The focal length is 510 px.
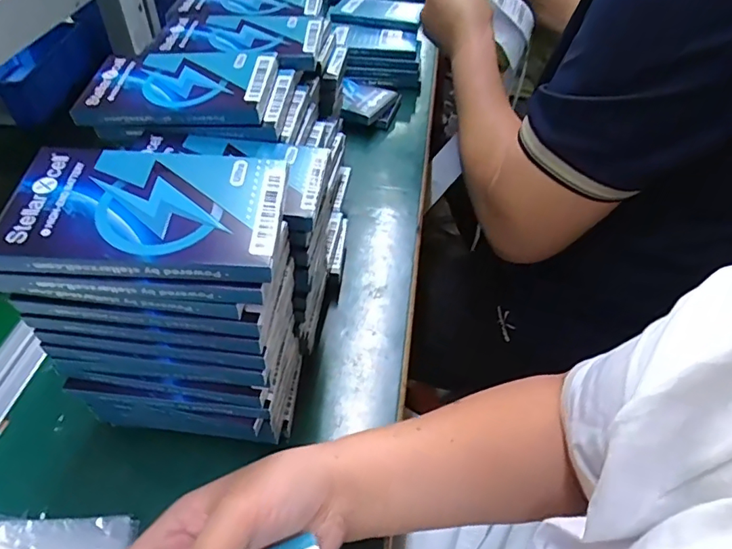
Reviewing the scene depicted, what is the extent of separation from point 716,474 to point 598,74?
0.305 metres

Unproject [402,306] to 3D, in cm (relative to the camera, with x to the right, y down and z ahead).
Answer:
(3.2, 2.9, 46.1)

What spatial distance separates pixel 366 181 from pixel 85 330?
38.7cm

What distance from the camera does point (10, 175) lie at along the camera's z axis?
0.698m

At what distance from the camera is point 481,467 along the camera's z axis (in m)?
0.301

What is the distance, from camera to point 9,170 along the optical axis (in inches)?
27.27

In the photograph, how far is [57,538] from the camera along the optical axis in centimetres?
31.0

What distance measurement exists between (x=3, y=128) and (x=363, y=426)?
61.8 centimetres

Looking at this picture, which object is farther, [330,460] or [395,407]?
[395,407]

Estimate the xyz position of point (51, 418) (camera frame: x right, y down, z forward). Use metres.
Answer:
(-0.239, 0.109, 0.377)

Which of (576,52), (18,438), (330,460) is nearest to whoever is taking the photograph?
(330,460)

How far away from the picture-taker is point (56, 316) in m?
0.268

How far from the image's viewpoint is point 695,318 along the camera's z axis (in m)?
0.247

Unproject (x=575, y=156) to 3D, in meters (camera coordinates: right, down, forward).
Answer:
(0.171, -0.096, 0.433)

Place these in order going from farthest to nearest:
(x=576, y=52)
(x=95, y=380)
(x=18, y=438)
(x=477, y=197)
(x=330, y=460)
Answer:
(x=477, y=197) > (x=576, y=52) > (x=18, y=438) > (x=95, y=380) > (x=330, y=460)

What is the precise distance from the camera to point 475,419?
0.317m

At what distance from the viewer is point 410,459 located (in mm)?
294

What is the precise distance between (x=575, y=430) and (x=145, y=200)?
0.837 feet

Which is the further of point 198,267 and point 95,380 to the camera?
point 95,380

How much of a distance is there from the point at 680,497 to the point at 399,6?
0.748 m

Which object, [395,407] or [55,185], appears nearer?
[55,185]

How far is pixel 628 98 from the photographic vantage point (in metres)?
0.386

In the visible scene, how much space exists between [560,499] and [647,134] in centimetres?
27.7
